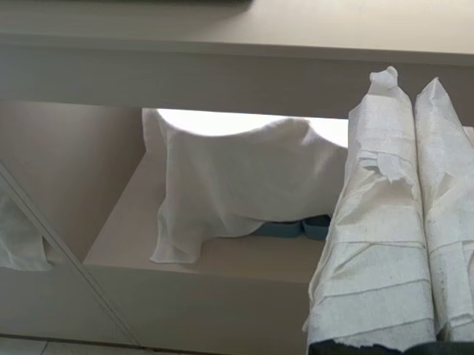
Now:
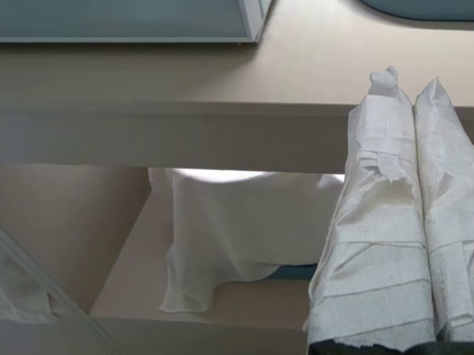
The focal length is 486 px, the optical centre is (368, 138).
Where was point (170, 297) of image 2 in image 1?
[160, 249]
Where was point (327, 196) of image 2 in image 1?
[311, 154]
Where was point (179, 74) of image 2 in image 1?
[181, 20]
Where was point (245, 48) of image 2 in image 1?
[240, 1]
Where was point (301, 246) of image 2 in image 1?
[286, 202]
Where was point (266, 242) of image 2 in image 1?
[252, 197]
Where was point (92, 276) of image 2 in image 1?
[87, 227]
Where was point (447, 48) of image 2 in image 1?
[419, 8]
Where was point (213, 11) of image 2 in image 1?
out of view
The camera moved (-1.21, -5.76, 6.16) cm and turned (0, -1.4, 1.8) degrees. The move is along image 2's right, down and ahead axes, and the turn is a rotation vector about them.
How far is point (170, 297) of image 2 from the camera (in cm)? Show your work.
Match in image 1: (160, 249)
Lens distortion: small
With the camera's turn undone = (160, 249) rotated by (0, 1.4, -1.8) degrees = (177, 254)
Disparity in y = 254 - 297 = -43 px
Pixels from centre = 254 - 138 = 116 px
Depth = (focal length · move down - pixels from centre · move ahead) / disparity = (486 · (-5.76) - 116 · 6.16) / (-43) = (-2799.36 - 714.56) / (-43) = -3513.92 / (-43) = 81.7 cm
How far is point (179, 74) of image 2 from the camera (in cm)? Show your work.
Match in image 1: (181, 20)
Lens distortion: small
With the camera's turn undone = (181, 20) rotated by (0, 1.4, -1.8) degrees = (191, 27)
Disparity in y = 27 - 74 = -47 px
Pixels from centre = 27 - 138 = -111 px
Depth = (focal length · move down - pixels from centre · move ahead) / disparity = (486 · (-5.76) - (-111) · 6.16) / (-47) = (-2799.36 - (-683.76)) / (-47) = -2115.6 / (-47) = 45.0 cm
